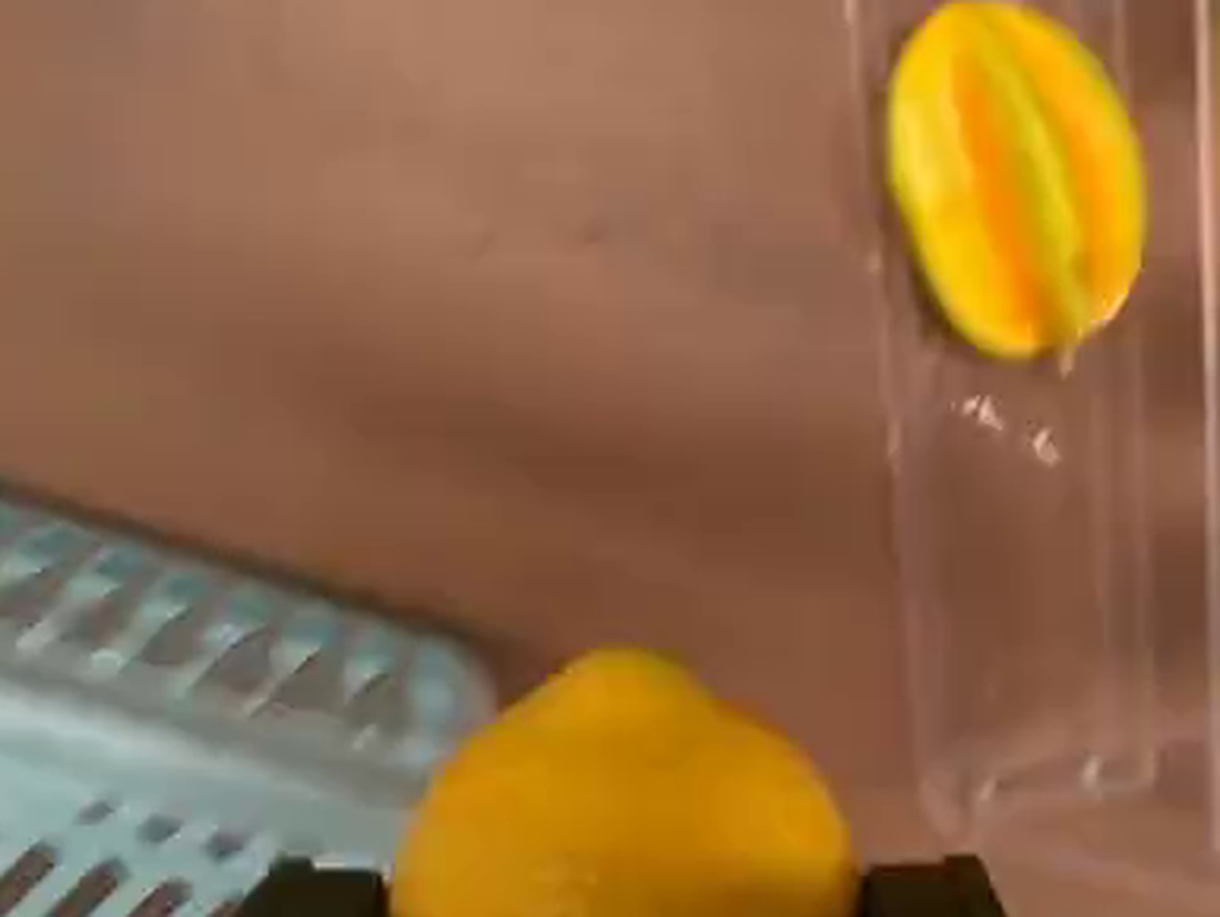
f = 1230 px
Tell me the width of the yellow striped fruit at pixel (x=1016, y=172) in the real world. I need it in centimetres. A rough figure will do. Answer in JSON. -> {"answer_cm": 7}
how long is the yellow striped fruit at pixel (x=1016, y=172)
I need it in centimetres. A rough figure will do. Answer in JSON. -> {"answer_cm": 10}
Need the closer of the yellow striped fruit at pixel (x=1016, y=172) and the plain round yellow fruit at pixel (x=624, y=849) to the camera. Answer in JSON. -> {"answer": "plain round yellow fruit"}
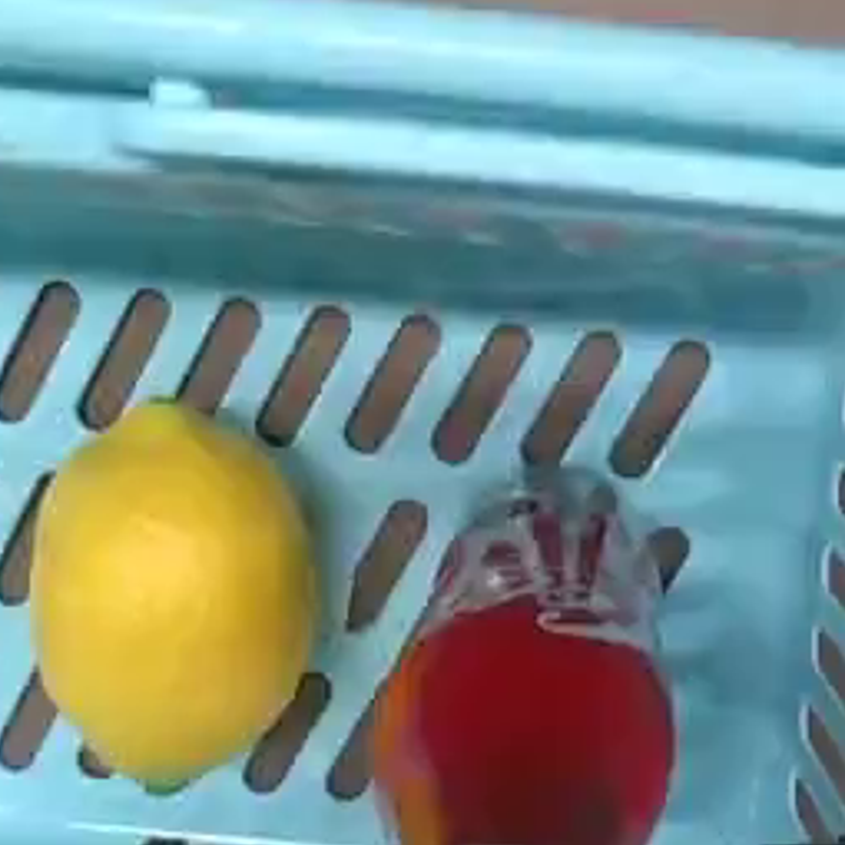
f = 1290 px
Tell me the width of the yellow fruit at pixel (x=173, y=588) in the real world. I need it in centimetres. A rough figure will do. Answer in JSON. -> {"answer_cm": 6}
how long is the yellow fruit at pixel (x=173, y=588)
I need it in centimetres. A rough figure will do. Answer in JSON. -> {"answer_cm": 9}
